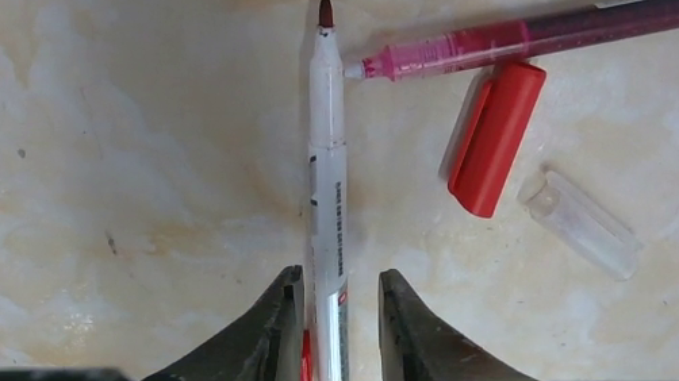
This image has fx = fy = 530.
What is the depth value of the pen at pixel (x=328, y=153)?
~137 millimeters
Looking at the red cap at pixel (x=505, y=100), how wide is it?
~14 millimeters
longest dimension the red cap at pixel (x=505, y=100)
~40 millimeters
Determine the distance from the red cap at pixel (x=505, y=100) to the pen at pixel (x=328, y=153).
~47 millimeters
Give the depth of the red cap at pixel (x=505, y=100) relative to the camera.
~132 millimeters
